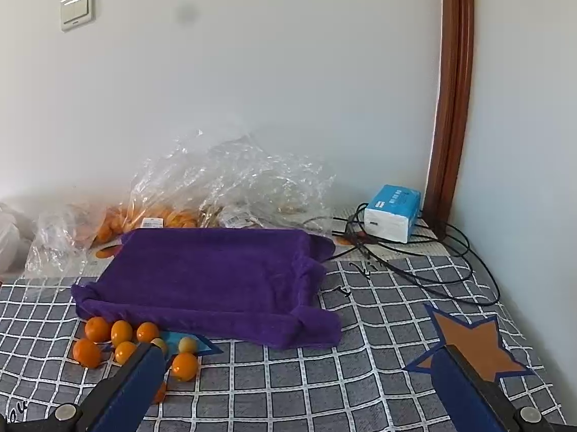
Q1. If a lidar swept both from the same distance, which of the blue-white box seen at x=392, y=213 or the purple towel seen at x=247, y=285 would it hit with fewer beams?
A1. The blue-white box.

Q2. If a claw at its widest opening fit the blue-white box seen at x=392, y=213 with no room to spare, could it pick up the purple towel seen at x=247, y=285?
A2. No.

